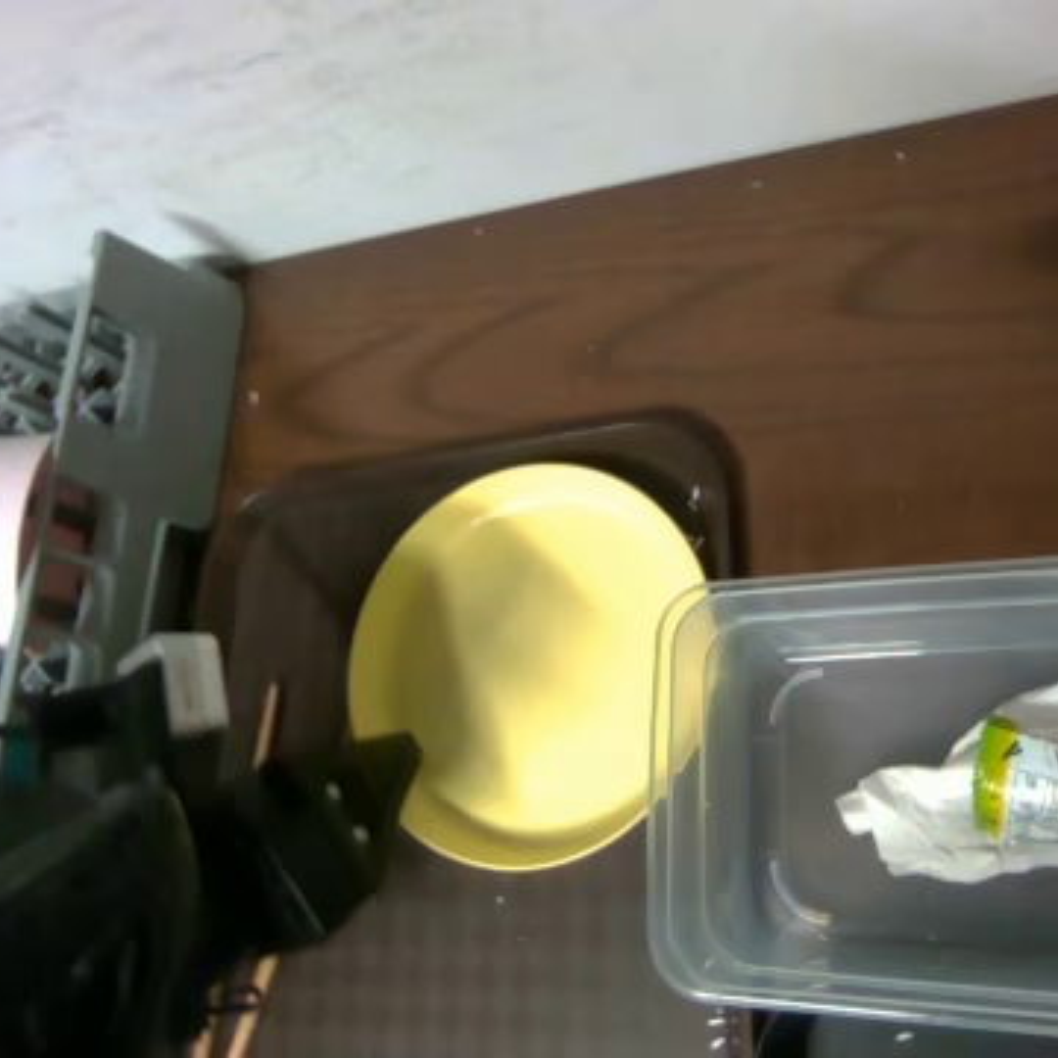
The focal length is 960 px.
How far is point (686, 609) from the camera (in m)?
0.321
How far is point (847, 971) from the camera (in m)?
0.351
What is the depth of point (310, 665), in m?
0.495
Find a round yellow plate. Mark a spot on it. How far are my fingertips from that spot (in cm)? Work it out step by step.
Where the fingertips would meet: at (647, 875), depth ≈ 9.5 cm
Round yellow plate: at (530, 583), depth ≈ 46.4 cm
Ahead = object depth − fingertip depth = 46.4 − 9.5 = 36.9 cm
Right of the fingertips ≈ -5.8 cm
Down from the fingertips ≈ -0.7 cm
Total distance = √(ahead² + right² + down²) = √(36.9² + (-5.8)² + (-0.7)²) = 37.4 cm
